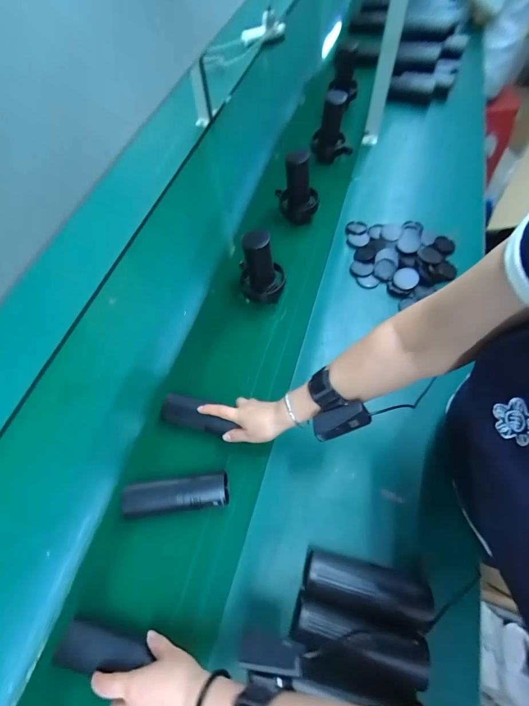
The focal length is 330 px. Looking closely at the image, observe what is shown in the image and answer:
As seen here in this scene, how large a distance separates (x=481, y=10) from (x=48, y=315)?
2.039 metres

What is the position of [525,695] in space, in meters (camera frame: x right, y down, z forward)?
(0.594, 0.778, 0.748)

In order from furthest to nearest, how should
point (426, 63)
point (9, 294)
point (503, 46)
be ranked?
point (503, 46) > point (426, 63) > point (9, 294)

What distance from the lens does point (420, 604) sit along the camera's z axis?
1.435ft

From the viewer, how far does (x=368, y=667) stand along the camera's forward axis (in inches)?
16.10

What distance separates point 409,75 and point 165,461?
1.442 meters

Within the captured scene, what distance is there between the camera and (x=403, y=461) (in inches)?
21.88

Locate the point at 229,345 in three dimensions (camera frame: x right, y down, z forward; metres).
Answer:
(-0.094, -0.021, 0.892)

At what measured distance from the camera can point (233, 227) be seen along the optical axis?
1.360m

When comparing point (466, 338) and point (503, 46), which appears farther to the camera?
point (503, 46)

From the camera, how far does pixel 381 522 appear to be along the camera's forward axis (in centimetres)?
52.3

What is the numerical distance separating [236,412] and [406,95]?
1.309m

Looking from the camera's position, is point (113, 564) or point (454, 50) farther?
point (454, 50)

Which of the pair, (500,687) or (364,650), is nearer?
(364,650)

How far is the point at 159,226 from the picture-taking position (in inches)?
50.90

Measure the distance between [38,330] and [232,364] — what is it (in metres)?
0.462

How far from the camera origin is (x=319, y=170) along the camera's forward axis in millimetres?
1036

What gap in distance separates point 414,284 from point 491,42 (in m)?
1.587

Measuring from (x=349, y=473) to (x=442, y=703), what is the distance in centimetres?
28.1

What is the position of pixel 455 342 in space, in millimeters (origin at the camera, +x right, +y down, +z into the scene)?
(200, -11, 345)

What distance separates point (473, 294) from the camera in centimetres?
32.4

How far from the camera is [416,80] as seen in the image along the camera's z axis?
116.9 cm

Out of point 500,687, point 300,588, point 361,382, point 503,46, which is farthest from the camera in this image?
point 503,46
